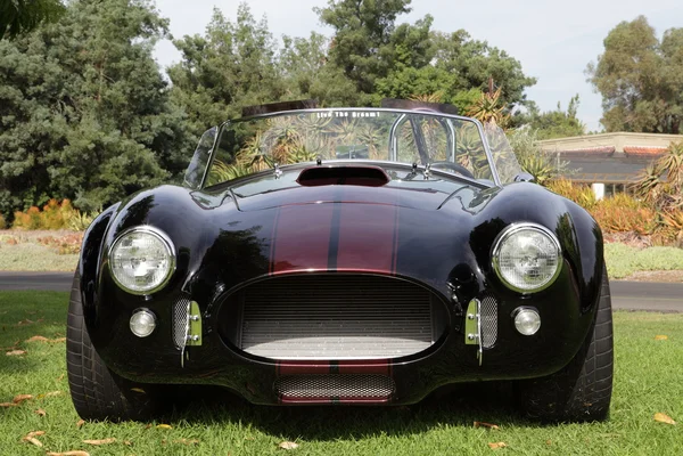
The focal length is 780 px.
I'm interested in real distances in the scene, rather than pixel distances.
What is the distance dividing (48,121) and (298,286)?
27.9 meters

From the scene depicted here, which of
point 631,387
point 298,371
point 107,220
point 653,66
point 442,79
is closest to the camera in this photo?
point 298,371

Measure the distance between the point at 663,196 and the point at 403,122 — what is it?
13.5 metres

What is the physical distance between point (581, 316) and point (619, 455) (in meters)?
0.47

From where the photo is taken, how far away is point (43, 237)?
20422 millimetres

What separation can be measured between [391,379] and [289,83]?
4443 centimetres

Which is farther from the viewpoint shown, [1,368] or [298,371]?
[1,368]

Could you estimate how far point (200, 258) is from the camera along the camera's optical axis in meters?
2.65

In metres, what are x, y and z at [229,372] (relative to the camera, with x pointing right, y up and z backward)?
(-0.38, -0.48, -2.62)

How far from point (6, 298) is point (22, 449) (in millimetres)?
6141

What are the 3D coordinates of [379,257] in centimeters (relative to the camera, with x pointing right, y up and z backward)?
(13, -10, -255)

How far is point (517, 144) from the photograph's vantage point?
812 inches

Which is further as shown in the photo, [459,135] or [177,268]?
[459,135]

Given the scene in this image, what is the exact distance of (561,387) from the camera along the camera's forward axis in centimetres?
288

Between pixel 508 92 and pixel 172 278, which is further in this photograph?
pixel 508 92

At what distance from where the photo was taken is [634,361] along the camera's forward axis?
4.29m

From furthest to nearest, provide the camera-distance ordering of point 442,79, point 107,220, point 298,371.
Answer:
point 442,79
point 107,220
point 298,371

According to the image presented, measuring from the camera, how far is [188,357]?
2.60 meters

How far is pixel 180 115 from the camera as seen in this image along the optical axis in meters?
31.5

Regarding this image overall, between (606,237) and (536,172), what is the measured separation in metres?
2.19

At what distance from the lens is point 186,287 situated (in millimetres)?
2600

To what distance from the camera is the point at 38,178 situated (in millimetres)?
29250

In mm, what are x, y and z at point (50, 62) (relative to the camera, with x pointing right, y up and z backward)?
(-11052, 6294, -29594)
